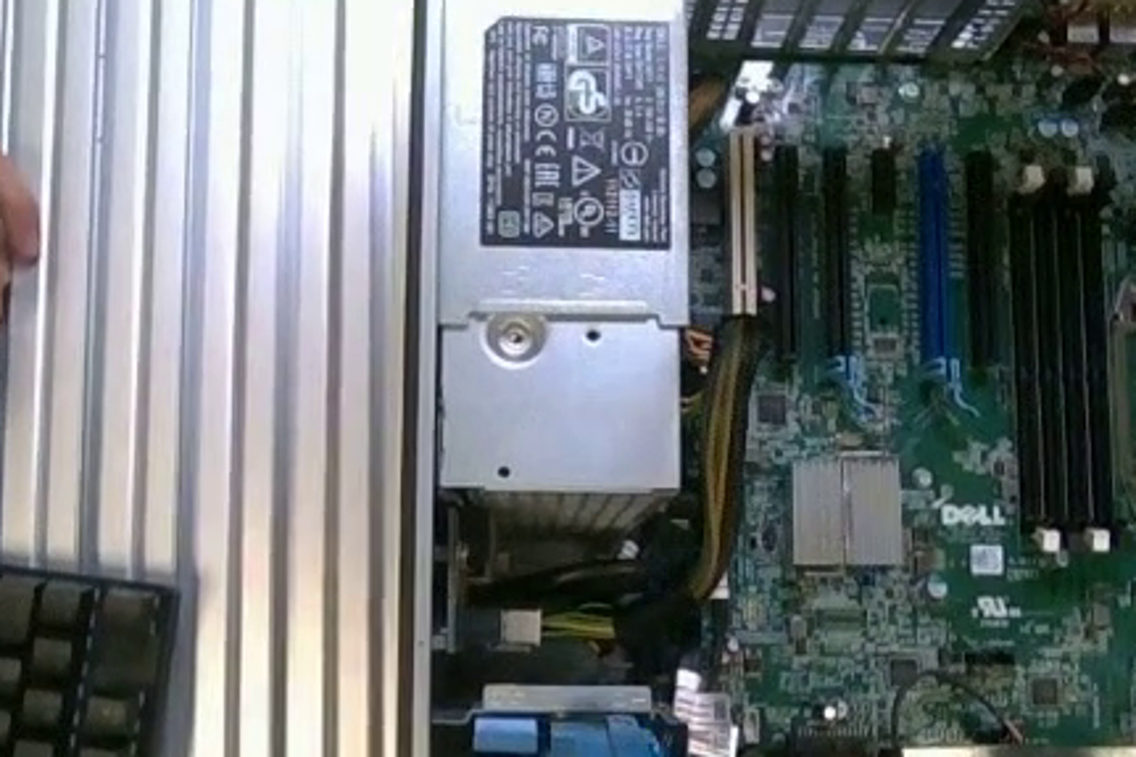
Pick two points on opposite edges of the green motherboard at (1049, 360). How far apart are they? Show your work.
Physical size ~ 28.1 cm
Edges: (1049, 64), (1049, 742)
Size in the image = 742 - 64 = 678 px
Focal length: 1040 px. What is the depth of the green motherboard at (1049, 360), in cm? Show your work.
Distance from the camera = focal length * physical size / size in the image = 1040 * 28.1 / 678 = 43.1 cm
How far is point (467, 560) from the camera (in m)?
0.298
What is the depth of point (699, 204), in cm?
41.8
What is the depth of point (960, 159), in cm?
42.8
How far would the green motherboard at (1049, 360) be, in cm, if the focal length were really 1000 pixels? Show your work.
Distance from the camera = focal length * physical size / size in the image = 1000 * 28.1 / 678 = 41.4 cm
